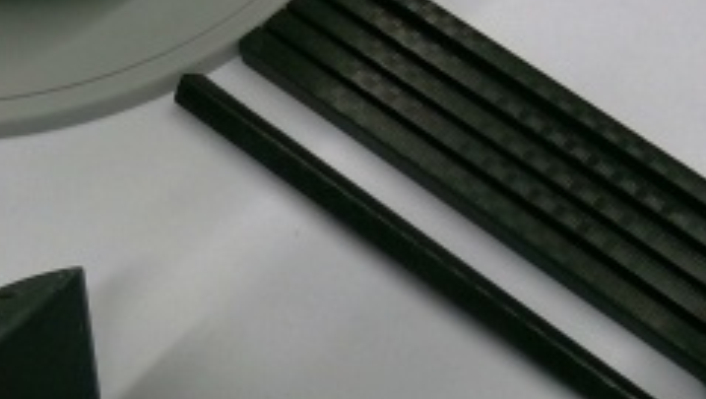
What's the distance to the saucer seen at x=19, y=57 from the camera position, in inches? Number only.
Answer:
5.0
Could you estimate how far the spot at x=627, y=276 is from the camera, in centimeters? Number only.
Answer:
10.4
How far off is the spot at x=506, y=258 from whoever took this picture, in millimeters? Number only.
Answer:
109
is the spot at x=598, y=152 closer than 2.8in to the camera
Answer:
No.
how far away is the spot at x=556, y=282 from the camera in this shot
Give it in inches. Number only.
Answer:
4.2
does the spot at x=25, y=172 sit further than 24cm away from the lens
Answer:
No.
